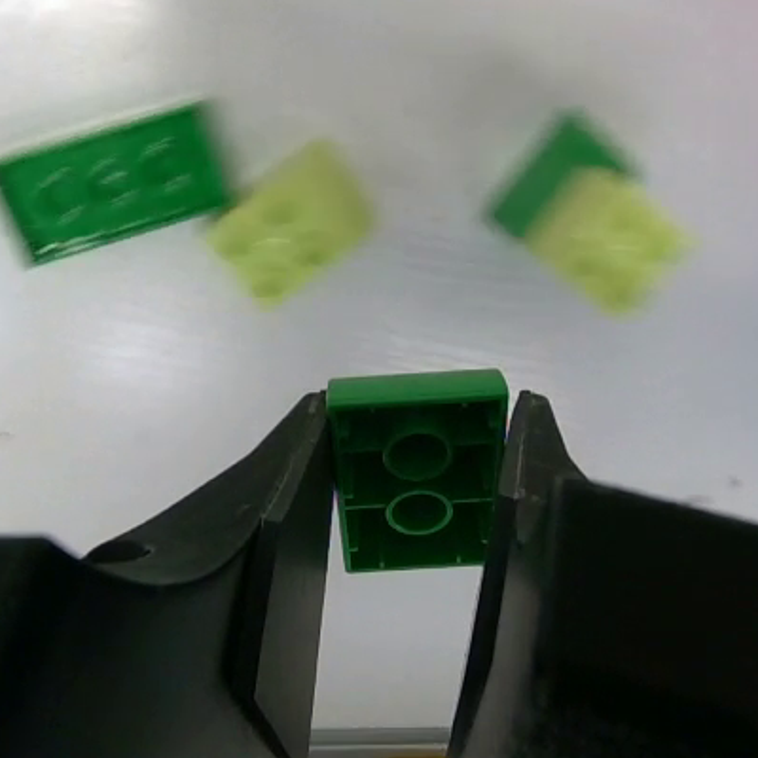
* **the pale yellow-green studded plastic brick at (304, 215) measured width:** 32 millimetres
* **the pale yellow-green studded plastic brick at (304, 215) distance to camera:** 223 millimetres
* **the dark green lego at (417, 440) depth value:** 141 millimetres
